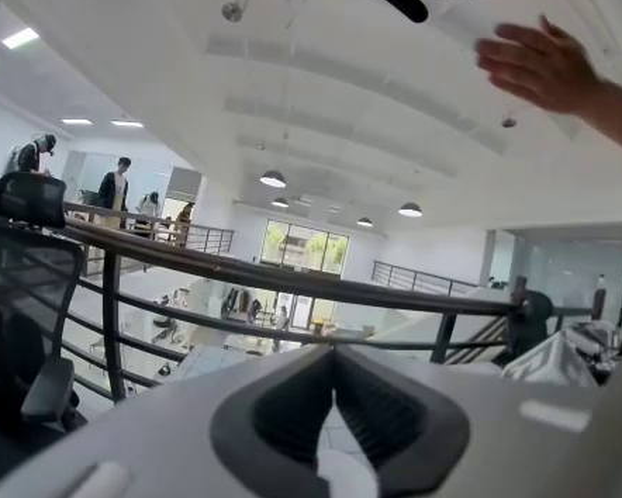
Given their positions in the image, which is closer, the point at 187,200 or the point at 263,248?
the point at 187,200

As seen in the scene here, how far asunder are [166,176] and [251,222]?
9.018 ft

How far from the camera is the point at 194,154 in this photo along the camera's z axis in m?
3.70

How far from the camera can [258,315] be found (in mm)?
6637

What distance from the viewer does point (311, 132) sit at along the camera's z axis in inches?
165.94

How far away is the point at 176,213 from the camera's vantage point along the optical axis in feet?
15.39

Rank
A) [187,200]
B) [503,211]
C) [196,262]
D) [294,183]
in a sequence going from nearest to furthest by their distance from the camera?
[196,262]
[503,211]
[187,200]
[294,183]

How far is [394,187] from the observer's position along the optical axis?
5.61 meters

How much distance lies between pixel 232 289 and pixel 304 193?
3.88 metres

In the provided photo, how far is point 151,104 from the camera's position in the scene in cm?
213.4

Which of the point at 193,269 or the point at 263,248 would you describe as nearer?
the point at 193,269

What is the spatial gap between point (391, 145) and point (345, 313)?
5.14 metres

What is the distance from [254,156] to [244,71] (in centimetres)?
295.8

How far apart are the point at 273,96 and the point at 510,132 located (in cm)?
437.6

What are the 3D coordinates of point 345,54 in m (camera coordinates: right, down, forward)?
(0.430, -2.665, 2.223)

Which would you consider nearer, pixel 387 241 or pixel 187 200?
pixel 187 200

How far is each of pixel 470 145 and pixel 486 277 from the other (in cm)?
279.1

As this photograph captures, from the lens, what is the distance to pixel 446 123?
2.82m

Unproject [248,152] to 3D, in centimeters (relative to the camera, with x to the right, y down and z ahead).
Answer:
(-178.6, -269.1, 553.0)

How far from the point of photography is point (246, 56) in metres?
2.45

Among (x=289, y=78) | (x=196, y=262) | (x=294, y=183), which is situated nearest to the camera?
(x=196, y=262)

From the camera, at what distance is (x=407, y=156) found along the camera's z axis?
167.15 inches

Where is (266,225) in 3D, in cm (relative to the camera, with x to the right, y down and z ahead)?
(-137.4, -71.3, 647.4)
